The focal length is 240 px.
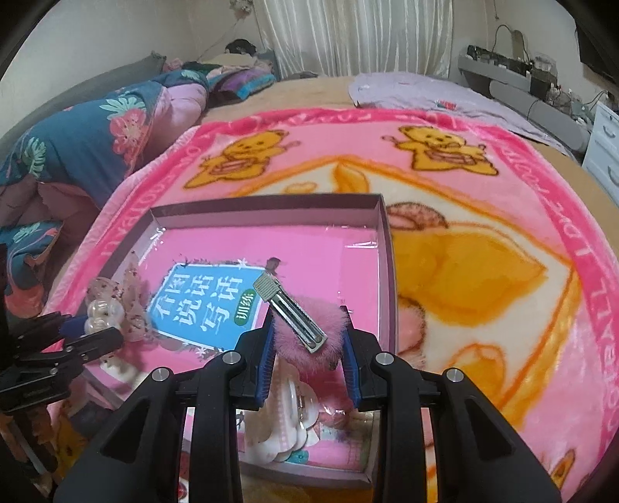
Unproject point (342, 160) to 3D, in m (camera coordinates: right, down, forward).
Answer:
(0.053, -0.144, 0.342)

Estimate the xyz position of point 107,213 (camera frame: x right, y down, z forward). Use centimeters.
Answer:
(-41.3, -8.4, 35.6)

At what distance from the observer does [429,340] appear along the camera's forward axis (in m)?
0.150

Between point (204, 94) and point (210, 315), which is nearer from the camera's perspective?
point (210, 315)

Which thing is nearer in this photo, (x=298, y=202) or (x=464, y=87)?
(x=298, y=202)

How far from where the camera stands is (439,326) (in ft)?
0.507

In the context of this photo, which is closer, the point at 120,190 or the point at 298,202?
the point at 298,202

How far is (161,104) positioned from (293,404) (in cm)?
69.1

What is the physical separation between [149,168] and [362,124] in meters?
0.499

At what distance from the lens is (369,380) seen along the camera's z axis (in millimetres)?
68

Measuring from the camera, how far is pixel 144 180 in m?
0.423

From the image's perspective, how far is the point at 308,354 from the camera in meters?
0.095

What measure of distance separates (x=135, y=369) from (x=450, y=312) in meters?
0.277

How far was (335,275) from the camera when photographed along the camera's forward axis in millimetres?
201

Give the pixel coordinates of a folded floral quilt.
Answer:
(77, 143)

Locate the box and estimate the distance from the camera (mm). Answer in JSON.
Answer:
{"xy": [271, 201], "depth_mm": 242}

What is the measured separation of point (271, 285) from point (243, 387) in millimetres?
58

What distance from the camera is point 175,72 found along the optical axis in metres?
0.680

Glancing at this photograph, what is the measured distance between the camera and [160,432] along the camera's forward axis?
0.040 metres

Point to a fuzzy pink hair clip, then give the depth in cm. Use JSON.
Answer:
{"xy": [306, 329], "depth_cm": 9.8}
